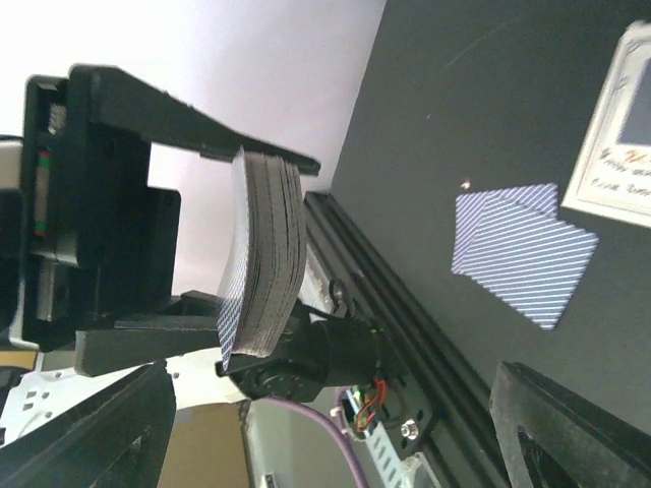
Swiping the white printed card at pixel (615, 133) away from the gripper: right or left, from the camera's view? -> right
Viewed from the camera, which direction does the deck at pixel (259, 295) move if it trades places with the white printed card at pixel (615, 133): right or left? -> right
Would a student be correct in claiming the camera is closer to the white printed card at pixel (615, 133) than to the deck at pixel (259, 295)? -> no
